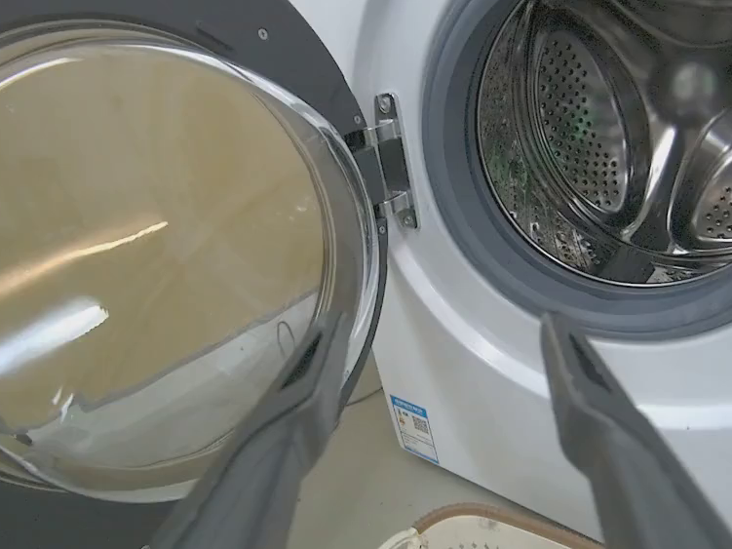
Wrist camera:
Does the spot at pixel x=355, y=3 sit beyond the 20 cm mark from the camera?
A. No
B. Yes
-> B. Yes
